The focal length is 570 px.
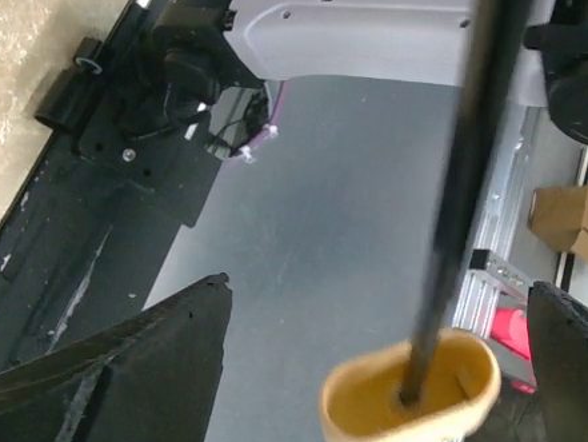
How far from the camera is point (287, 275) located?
0.573 meters

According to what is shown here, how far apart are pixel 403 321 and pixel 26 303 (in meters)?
0.391

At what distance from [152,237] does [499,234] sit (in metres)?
0.496

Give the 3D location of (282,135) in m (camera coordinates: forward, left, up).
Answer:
(0.566, 0.010, 0.083)

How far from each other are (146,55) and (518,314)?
1.987 ft

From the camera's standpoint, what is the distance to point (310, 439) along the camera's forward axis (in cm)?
59.2

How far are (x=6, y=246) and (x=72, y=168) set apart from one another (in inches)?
2.69

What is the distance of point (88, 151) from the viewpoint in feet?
1.496

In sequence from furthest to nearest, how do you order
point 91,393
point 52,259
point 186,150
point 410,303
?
point 410,303
point 186,150
point 52,259
point 91,393

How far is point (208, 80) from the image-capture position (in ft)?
1.270

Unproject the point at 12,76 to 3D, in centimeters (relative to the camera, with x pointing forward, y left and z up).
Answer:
(44.0, 19.2, 10.1)

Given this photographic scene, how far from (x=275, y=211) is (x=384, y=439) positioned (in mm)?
416

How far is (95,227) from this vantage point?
0.468 m

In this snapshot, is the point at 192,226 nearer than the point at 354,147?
Yes

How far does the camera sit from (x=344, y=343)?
61.8cm

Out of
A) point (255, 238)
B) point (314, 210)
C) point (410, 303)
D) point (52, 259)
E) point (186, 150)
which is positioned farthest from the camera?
point (410, 303)

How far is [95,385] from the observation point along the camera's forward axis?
0.089m

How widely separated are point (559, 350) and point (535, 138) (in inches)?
33.12

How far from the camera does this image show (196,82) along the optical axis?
389 mm

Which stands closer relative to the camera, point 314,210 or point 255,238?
point 255,238

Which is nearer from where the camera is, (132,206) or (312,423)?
(132,206)

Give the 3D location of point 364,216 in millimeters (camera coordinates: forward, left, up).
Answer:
(635, -80, 4)

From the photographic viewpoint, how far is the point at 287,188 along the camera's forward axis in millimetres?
572
